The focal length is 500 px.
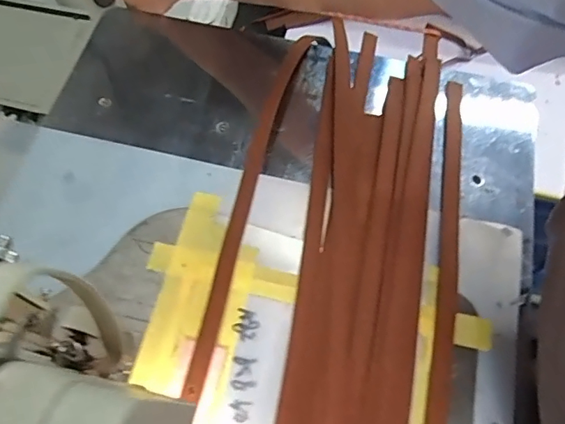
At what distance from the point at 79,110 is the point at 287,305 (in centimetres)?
27.3

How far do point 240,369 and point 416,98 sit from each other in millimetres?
303

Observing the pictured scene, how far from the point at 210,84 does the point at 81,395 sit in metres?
0.405

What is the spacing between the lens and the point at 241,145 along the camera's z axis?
1.525 ft

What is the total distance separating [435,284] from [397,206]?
0.248ft

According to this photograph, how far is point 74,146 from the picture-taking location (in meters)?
0.456

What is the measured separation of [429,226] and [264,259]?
146 mm

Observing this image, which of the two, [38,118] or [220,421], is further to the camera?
[38,118]

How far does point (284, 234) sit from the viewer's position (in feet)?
1.384

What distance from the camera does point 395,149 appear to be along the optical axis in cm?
46.5

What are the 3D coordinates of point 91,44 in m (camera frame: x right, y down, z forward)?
(-0.194, -0.170, 0.506)

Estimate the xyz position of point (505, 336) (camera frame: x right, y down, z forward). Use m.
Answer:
(0.175, 0.098, 0.391)

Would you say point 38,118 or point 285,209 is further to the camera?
point 38,118

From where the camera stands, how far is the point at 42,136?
457 millimetres

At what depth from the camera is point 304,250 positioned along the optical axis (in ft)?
1.371

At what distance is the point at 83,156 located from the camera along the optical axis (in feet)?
1.478

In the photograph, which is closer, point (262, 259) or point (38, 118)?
point (262, 259)

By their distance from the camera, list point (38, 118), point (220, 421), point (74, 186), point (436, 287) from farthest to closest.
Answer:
point (38, 118)
point (74, 186)
point (436, 287)
point (220, 421)

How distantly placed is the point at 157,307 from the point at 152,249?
5.0 cm

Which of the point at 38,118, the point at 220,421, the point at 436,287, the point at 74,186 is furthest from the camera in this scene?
the point at 38,118

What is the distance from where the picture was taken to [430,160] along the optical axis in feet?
1.513

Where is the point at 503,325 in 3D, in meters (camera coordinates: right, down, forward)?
(0.175, 0.090, 0.395)

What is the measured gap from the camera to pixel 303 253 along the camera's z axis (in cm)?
41.7
